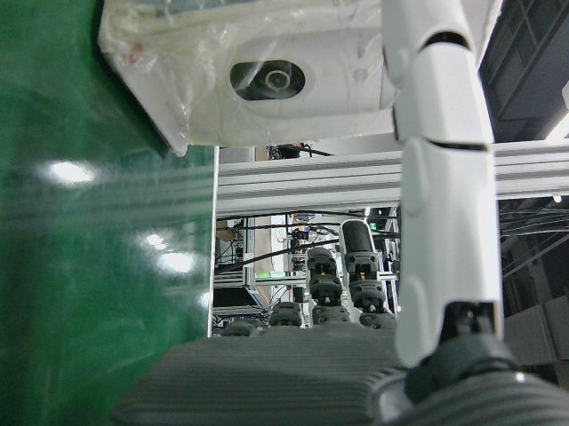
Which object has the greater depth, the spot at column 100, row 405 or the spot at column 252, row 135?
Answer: That's the spot at column 252, row 135.
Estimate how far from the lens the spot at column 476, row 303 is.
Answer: Maybe 6.6 centimeters.
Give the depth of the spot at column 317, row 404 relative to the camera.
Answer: Maybe 7.2 centimeters.
